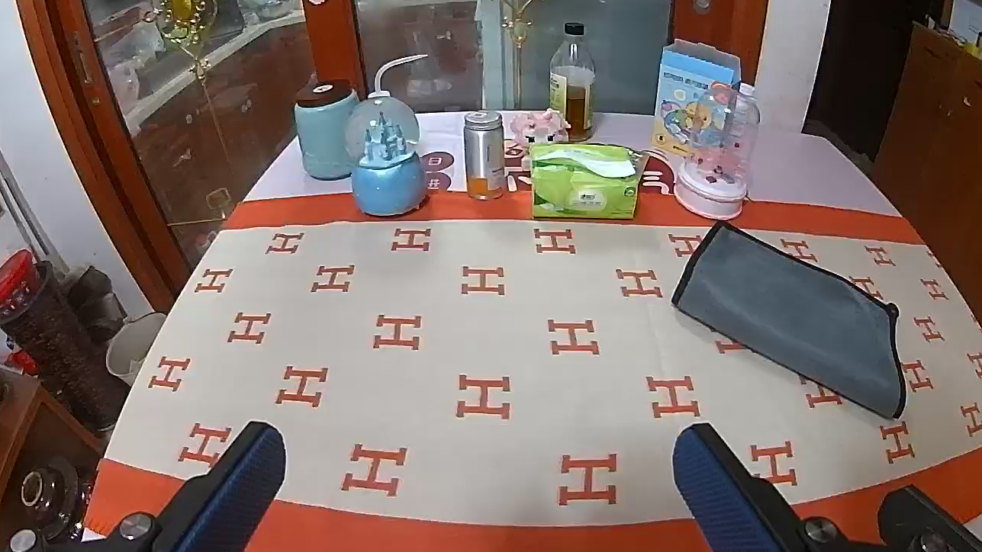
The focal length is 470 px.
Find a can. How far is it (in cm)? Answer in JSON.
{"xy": [483, 127], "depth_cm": 57.8}
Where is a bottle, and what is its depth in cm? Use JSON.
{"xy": [572, 69], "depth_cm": 68.0}
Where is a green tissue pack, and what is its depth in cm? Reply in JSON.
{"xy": [576, 178], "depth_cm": 56.1}
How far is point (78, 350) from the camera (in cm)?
106.4
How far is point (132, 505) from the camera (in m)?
0.330
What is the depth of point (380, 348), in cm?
46.4
